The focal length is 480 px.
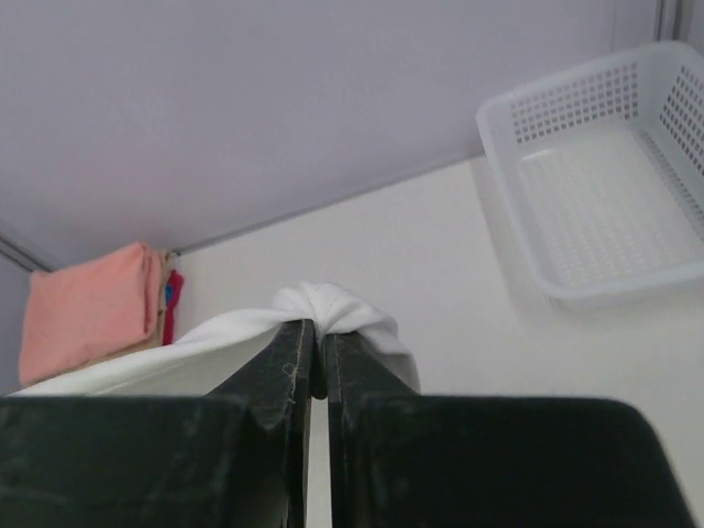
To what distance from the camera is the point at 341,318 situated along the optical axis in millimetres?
128

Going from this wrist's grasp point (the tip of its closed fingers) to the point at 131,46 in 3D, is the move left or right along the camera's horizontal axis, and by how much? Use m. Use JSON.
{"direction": "left", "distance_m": 0.296}

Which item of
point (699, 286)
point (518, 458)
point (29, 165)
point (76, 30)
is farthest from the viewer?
point (29, 165)

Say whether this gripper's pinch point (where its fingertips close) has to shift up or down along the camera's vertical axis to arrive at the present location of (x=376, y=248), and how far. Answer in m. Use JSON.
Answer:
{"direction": "up", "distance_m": 0.043}

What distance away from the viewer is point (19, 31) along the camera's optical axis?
0.618 meters

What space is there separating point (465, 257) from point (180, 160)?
49.7 cm

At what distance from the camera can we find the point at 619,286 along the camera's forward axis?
0.464 m

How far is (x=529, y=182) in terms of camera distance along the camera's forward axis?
0.707 metres

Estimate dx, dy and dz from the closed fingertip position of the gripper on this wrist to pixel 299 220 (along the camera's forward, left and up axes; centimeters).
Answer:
(71.8, 8.6, 9.7)

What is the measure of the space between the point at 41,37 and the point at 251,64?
0.940 feet

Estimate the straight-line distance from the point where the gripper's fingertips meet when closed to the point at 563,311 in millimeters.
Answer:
505

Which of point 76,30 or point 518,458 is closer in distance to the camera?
point 518,458

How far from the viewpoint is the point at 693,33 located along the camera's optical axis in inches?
24.25

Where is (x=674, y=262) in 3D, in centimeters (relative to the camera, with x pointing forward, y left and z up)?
(56.2, -37.2, 0.2)

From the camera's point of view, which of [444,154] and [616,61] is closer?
[616,61]

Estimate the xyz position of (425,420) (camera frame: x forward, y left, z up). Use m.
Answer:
(0.033, -0.005, -0.011)

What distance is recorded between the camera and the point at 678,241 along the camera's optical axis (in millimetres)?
575

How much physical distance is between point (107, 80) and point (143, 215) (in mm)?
282

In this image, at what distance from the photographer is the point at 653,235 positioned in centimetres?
59.0

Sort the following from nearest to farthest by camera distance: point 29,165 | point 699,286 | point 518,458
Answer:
point 518,458 → point 699,286 → point 29,165

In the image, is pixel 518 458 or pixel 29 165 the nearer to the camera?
pixel 518 458

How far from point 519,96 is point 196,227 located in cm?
62.1

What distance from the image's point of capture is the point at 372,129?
0.763 meters

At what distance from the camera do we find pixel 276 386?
84mm

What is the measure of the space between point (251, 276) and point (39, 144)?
1.357 ft

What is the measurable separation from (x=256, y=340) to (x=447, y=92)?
0.664 m

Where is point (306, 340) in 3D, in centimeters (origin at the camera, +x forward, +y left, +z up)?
(11.1, 1.1, -1.8)
